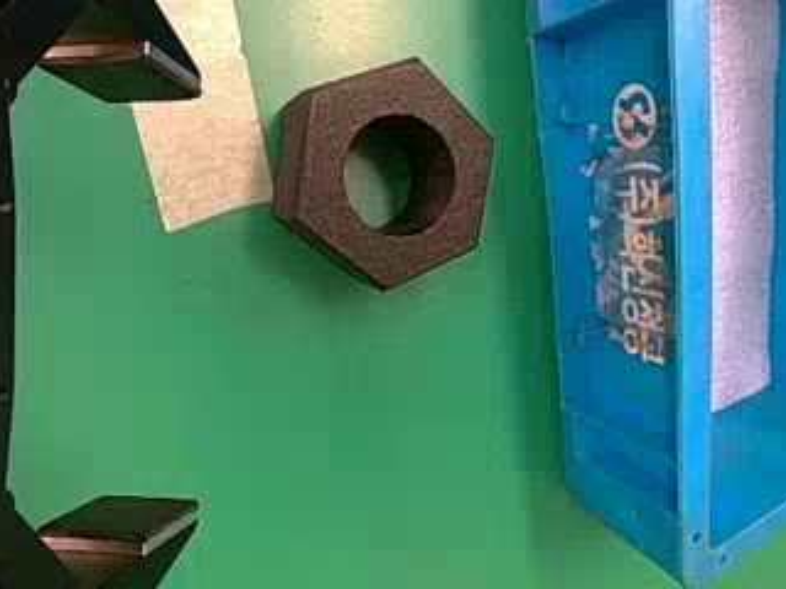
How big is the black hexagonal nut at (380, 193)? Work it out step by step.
Real span ≈ 9.2 cm
Endpoints: (369, 284), (398, 63)
Apparent span = sqrt((398 - 369)^2 + (284 - 63)^2) = 223 px
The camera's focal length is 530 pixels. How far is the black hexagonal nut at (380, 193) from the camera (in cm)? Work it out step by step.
Depth = focal length * real span / apparent span = 530 * 9.2 / 223 = 21.9 cm
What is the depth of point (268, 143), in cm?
24.8
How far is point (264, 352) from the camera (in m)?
0.264
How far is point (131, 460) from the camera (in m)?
0.245
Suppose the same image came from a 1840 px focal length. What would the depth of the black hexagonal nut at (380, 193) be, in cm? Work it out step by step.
Depth = focal length * real span / apparent span = 1840 * 9.2 / 223 = 75.9 cm
